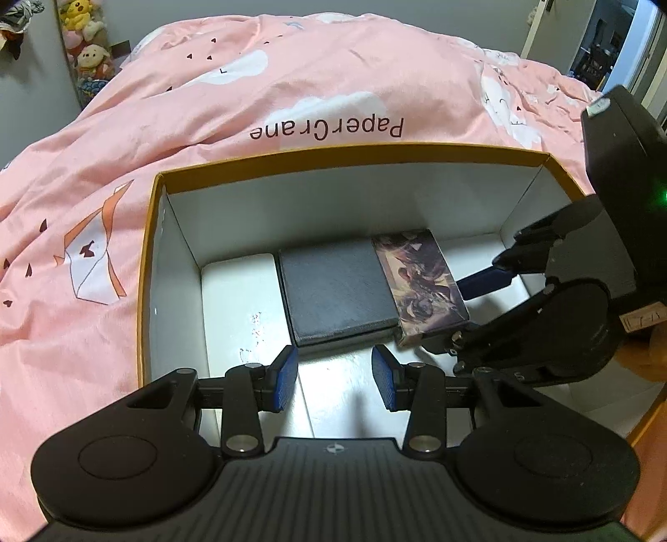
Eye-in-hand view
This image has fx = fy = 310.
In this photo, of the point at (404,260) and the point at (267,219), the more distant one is the point at (404,260).
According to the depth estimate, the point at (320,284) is 21.0 cm from the camera.
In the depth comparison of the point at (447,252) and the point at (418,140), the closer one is the point at (447,252).
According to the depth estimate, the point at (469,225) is 26.9 cm from the camera.
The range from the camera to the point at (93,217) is 21.6 cm.
